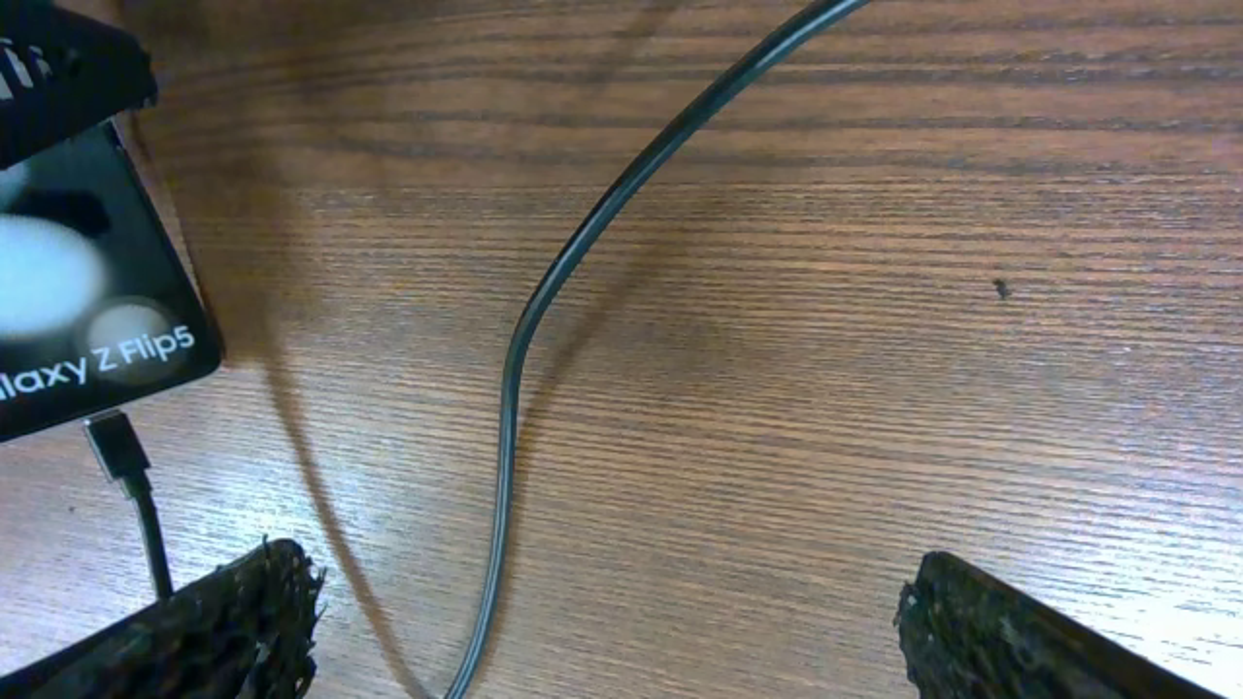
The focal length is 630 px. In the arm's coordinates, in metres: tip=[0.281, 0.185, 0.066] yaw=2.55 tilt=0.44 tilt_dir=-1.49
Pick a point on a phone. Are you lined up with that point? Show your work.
Phone: at (88, 292)
Spot straight below the gripper: (696, 456)
Offset right in the image ~ -0.171 m
Offset up in the image ~ 0.042 m
Image right, in the arm's axes = (cos(yaw), sin(yaw)) = (cos(2.55), sin(2.55)) = (-0.830, 0.558)
Image up, in the arm's axes = (-sin(yaw), cos(yaw)) = (-0.558, -0.830)
Move = offset right * image right + offset up * image up = -0.171 * (-0.830, 0.558) + 0.042 * (-0.558, -0.830) = (0.118, -0.130) m
New position = tip + move = (0.281, 0.185) + (0.118, -0.130) = (0.399, 0.055) m
Distance to move = sqrt(0.118**2 + (-0.130)**2) = 0.176 m
Lined up (within 0.02 m)? 0.176 >= 0.02, so no
